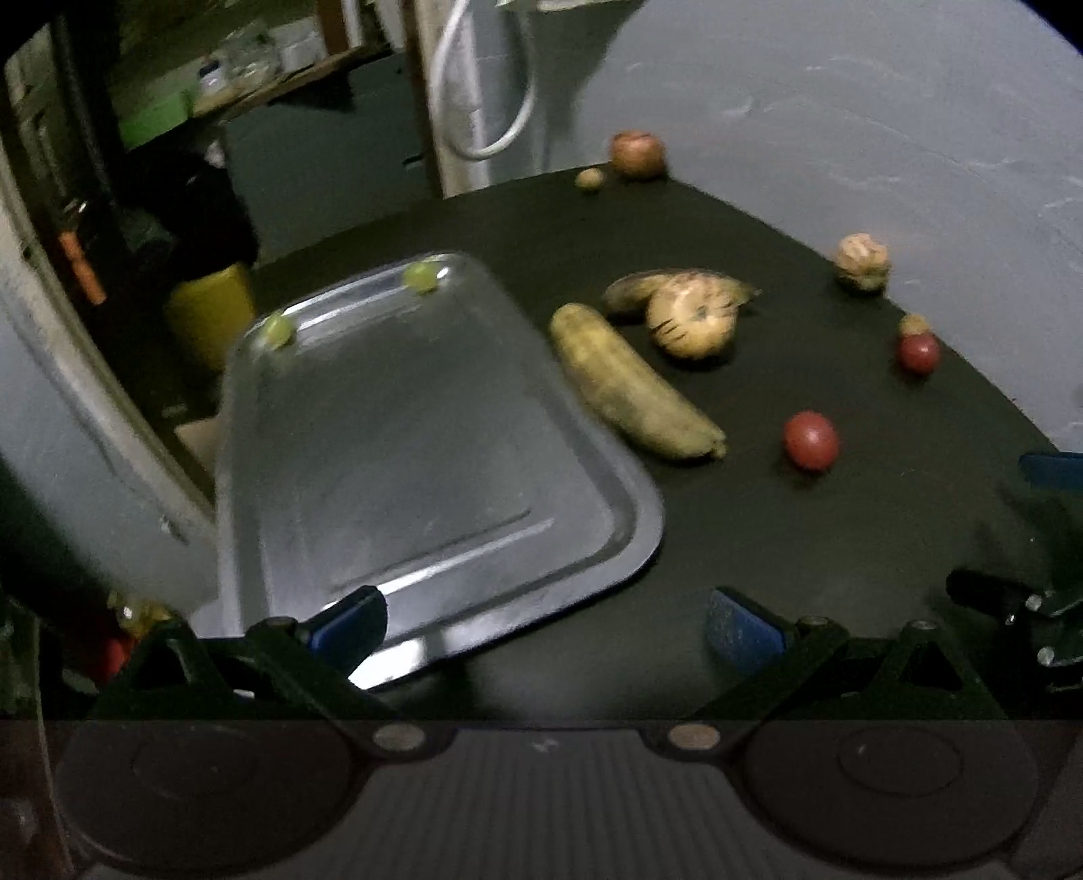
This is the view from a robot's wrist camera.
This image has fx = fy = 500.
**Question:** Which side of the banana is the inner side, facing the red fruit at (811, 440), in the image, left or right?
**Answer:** Right

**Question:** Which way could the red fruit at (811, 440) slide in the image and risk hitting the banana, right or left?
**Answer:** Left

